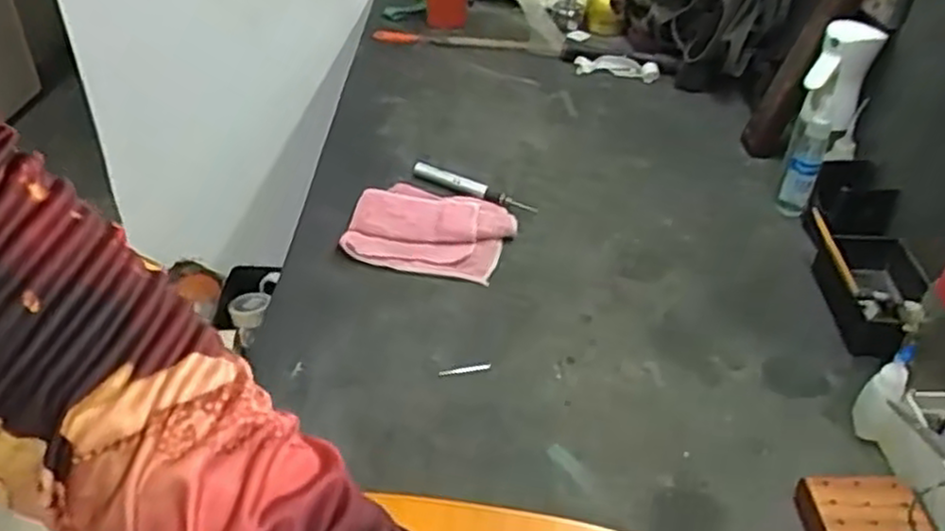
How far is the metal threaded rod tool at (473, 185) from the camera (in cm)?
84.6
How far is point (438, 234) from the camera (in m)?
0.77
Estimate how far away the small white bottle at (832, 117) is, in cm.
79.1
